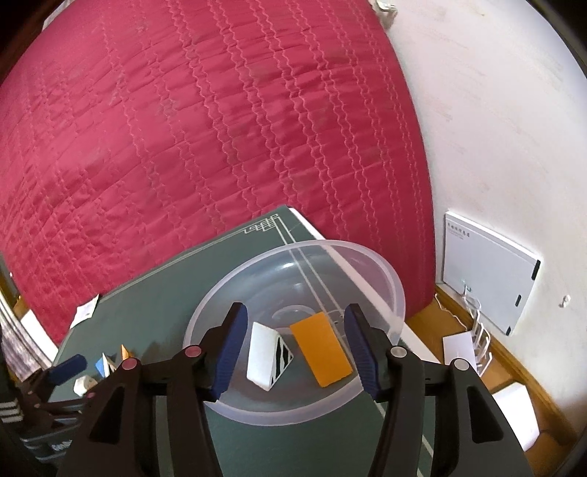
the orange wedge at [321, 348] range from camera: 16.7 cm
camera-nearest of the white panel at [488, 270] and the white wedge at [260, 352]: the white wedge
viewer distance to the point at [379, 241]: 68.6 cm
